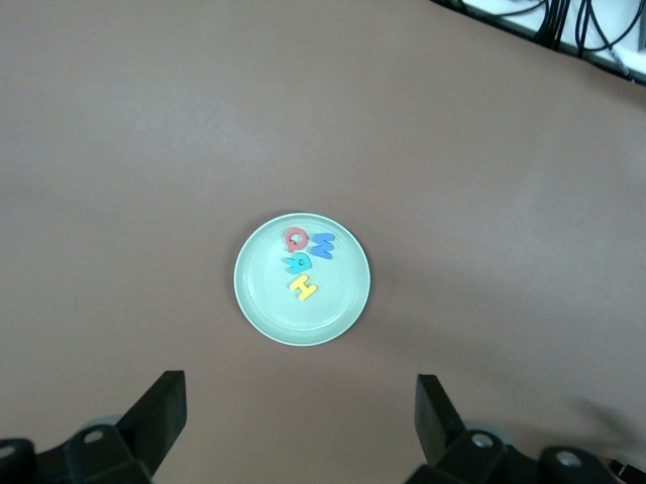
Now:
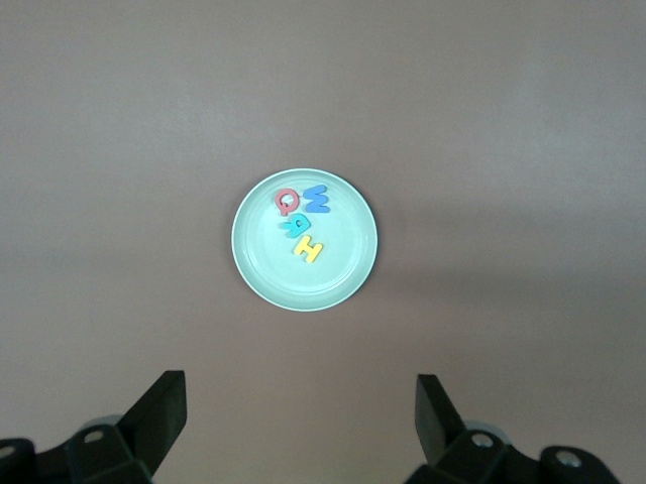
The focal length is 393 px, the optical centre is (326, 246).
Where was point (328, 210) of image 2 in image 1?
[331, 257]
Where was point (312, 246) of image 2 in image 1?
[307, 286]
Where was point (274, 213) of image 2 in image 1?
[281, 247]
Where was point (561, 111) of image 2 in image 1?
[548, 220]
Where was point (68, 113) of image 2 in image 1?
[114, 110]
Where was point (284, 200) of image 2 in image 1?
[293, 238]
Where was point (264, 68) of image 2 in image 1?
[306, 118]
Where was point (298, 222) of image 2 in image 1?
[301, 261]
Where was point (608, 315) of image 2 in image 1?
[553, 406]
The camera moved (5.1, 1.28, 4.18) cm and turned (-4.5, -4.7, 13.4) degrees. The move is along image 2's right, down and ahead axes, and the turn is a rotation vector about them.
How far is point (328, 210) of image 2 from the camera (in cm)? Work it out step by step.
In image 1: (331, 257)
Lens distortion: small
With the camera's turn undone = (331, 257) rotated by (4.5, 4.7, -13.4) degrees = (362, 221)
Disparity in x = 362 - 328 = 34 px
Pixels from centre = 362 - 326 = 36 px
Depth = (focal length * move right - pixels from centre * move ahead) / disparity = (393 * 5.1 - 36 * 4.18) / 34 = (2004.3 - 150.48) / 34 = 1853.82 / 34 = 54.5 cm
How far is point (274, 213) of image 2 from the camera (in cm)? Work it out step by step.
In image 1: (281, 247)
Lens distortion: small
With the camera's turn undone = (281, 247) rotated by (4.5, 4.7, -13.4) degrees = (311, 223)
Disparity in x = 311 - 274 = 37 px
Pixels from centre = 311 - 326 = -15 px
Depth = (focal length * move right - pixels from centre * move ahead) / disparity = (393 * 5.1 - (-15) * 4.18) / 37 = (2004.3 - (-62.7)) / 37 = 2067 / 37 = 55.9 cm
